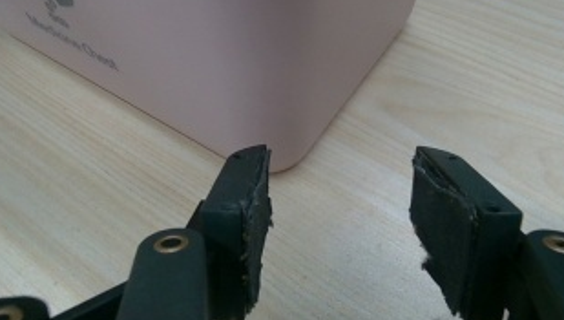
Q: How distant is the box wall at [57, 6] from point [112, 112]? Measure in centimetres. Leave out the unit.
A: 5.1
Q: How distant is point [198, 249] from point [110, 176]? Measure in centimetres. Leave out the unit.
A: 12.3
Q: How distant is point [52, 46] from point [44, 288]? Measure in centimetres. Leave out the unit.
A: 11.8
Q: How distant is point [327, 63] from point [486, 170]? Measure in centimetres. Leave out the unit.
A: 8.9
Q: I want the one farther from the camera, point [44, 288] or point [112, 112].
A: point [112, 112]
